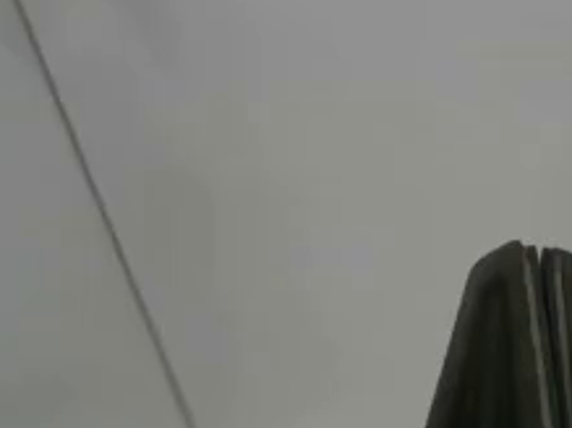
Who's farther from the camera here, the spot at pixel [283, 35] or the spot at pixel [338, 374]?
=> The spot at pixel [338, 374] is more distant.
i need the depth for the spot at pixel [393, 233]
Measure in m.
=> Roughly 0.610 metres from the viewpoint.
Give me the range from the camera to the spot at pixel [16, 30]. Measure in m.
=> Estimated at 0.533 metres.
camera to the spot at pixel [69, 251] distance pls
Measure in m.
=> Somewhere near 0.648 metres.
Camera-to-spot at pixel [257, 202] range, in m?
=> Somewhere near 0.602 metres.
